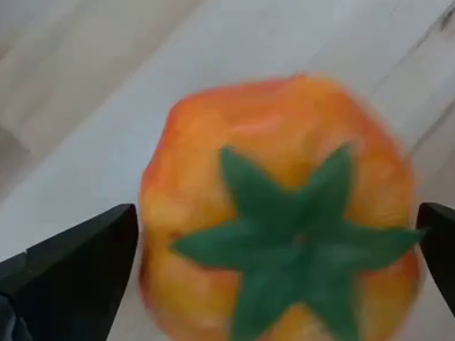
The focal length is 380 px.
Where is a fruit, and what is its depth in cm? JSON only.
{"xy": [279, 277], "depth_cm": 7.6}
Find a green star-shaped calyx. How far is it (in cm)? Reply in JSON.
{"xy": [300, 251], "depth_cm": 7.6}
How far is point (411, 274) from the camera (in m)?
0.084
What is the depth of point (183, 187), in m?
0.082
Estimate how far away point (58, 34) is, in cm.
13.9
